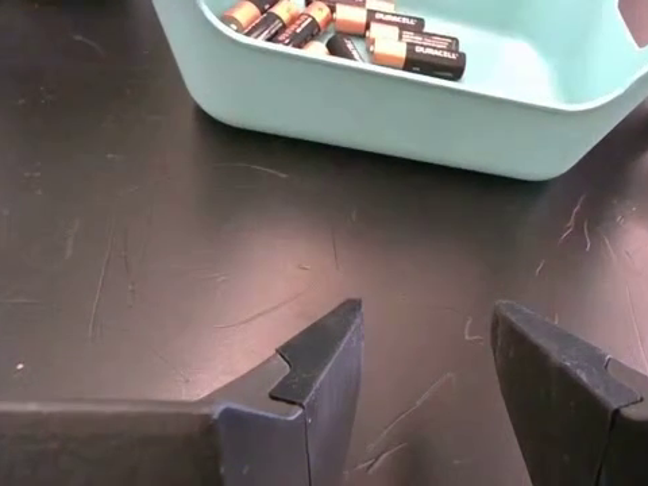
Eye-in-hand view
### If the teal tray seen at (562,74) were dragged vertically to the bottom of the photo, would the bottom-right quarter contain it?
Yes

### If the copper-topped battery seen at (309,24) were moved farther out on its current side of the gripper, which way would it go in the image, right or left?
Left

